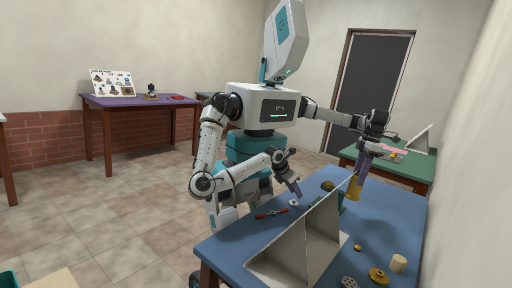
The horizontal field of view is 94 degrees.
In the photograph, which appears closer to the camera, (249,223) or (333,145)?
(249,223)

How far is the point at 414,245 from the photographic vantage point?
944 millimetres

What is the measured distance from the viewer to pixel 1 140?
1744mm

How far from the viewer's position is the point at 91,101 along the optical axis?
2386mm

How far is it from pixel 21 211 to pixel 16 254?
1.696 ft

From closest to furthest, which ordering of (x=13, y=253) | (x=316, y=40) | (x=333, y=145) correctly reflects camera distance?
1. (x=13, y=253)
2. (x=316, y=40)
3. (x=333, y=145)

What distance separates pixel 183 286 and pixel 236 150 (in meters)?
1.00

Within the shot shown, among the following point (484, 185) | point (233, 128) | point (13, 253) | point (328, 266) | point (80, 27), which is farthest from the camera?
point (233, 128)

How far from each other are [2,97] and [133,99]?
1.05 meters

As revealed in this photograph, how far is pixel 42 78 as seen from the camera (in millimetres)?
2325

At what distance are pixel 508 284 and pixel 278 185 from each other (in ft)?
8.68

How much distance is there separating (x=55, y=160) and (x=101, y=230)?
1.38 m

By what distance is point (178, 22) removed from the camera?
3.24 m

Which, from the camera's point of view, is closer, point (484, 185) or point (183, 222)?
point (484, 185)

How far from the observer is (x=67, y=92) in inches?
98.89

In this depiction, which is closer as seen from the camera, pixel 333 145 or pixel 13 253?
pixel 13 253

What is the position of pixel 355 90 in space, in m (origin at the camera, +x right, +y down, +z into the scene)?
(1.605, -0.863, 3.876)

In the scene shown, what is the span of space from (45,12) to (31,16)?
11.7cm

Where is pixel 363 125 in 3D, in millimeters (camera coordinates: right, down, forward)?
(477, -82, 1066)

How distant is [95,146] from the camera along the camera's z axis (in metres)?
2.88

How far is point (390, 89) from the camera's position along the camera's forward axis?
357.5cm

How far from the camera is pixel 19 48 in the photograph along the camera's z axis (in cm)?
214.5

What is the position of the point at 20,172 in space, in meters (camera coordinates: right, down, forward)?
(-2.336, 0.283, 2.384)
